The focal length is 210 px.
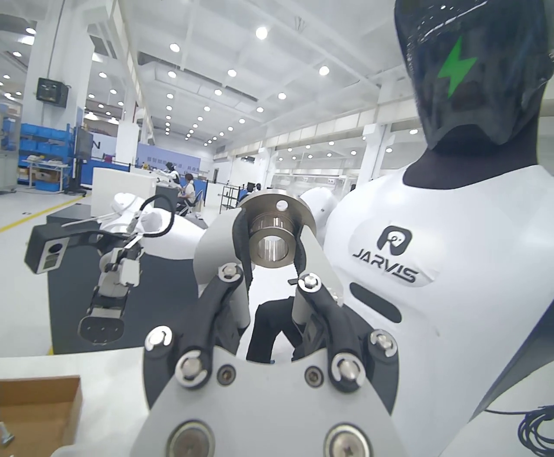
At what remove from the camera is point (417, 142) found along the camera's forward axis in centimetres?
482.1

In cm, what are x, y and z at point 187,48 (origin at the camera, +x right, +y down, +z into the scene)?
(-209.6, -465.1, 497.1)

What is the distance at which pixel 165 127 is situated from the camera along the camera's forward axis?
6.836 metres

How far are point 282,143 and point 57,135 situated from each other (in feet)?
20.798

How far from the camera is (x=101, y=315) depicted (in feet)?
0.987

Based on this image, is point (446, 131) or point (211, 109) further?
point (211, 109)

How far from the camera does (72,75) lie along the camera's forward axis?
3928mm

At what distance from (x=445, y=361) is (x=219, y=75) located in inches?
296.46

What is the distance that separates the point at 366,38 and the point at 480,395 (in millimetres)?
5483

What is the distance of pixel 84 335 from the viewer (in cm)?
27.6

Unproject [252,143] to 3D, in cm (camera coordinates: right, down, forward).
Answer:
(-63.9, -329.9, 771.0)

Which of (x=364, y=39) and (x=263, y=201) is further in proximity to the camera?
(x=364, y=39)

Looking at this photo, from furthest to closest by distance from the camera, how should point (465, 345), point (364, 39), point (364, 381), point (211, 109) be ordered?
point (211, 109) → point (364, 39) → point (465, 345) → point (364, 381)

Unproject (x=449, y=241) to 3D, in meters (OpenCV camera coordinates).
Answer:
(0.167, 0.009, 0.184)

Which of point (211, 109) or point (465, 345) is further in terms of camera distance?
point (211, 109)

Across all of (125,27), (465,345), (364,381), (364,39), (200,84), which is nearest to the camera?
(364,381)

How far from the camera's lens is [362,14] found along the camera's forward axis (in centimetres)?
325.4

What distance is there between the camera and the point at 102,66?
528.3 centimetres

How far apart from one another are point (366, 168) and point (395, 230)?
6251 millimetres

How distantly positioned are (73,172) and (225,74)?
4741 millimetres

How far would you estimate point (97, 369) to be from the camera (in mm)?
476

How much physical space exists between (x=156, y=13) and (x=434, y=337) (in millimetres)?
6820

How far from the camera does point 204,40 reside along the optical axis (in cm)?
466.8
